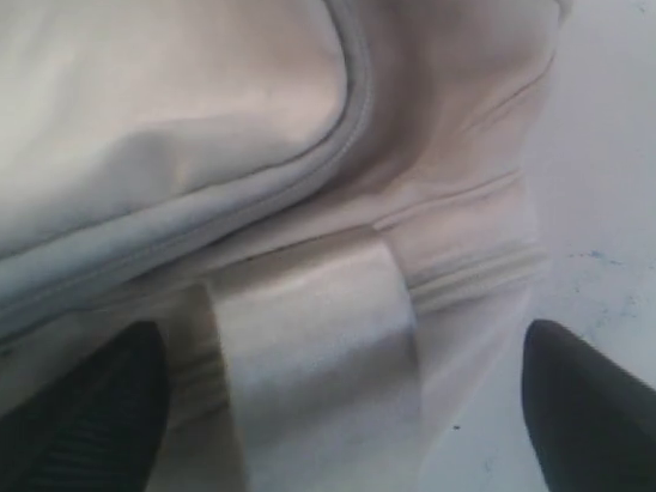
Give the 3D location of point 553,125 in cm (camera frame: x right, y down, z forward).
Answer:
(9.9, -5.3, 25.5)

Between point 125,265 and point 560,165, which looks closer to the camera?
point 125,265

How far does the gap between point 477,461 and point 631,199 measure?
0.406 ft

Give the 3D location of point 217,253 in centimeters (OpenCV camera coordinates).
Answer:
(-2.3, 0.1, 12.3)

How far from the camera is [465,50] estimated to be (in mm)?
135

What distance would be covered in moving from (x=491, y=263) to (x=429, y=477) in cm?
10.8

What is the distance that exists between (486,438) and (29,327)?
16.1 cm

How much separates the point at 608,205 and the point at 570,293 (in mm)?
43

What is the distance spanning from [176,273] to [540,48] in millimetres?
94

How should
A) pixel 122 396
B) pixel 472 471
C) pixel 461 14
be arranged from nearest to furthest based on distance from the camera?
pixel 122 396, pixel 461 14, pixel 472 471

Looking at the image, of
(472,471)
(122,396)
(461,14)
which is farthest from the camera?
(472,471)

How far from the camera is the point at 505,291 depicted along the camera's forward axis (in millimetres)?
139

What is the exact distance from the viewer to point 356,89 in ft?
0.42

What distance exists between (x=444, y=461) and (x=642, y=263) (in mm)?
110

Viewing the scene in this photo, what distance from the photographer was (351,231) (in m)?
0.13

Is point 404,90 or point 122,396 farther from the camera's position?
point 404,90

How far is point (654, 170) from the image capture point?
0.25 m

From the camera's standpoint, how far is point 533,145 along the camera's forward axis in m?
0.25

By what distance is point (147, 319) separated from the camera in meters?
0.12

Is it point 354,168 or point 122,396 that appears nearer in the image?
point 122,396

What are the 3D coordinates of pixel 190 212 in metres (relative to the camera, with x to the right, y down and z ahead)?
(-0.026, -0.006, 0.113)

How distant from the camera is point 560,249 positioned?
0.776 ft

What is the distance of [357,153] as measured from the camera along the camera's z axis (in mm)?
134
